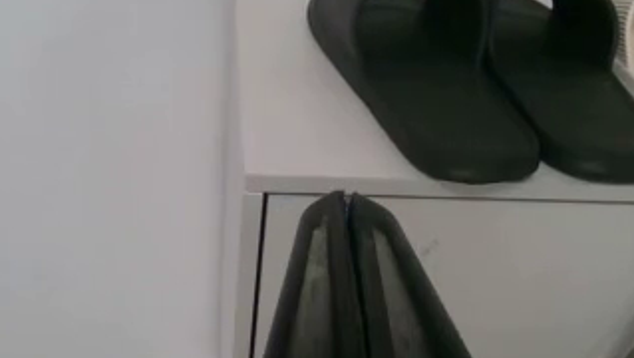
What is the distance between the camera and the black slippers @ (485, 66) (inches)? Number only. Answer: 14.9
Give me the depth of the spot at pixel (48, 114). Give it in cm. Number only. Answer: 59.4
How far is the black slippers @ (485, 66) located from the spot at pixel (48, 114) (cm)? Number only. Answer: 40.4
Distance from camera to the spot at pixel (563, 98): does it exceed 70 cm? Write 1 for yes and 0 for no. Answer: 0
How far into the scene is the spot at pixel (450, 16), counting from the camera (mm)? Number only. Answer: 389
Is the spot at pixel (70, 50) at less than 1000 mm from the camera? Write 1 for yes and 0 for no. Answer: 1
